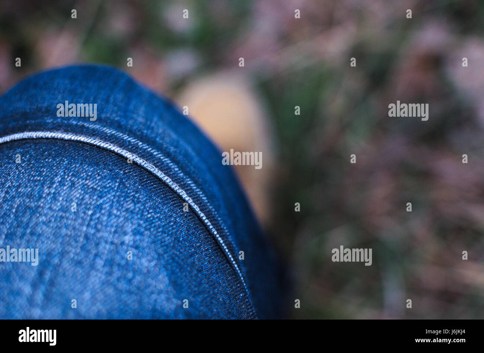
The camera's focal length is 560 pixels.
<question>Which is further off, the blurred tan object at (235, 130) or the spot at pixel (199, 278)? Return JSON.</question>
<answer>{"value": "blurred tan object at (235, 130)"}</answer>
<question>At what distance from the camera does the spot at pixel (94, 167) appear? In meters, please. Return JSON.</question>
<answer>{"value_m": 0.380}</answer>
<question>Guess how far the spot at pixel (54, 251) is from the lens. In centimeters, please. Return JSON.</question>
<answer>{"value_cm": 35.8}</answer>
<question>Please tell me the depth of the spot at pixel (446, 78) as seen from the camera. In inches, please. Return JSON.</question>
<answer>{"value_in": 24.0}</answer>
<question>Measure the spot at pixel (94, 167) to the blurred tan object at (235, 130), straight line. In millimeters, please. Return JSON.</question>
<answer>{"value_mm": 254}</answer>
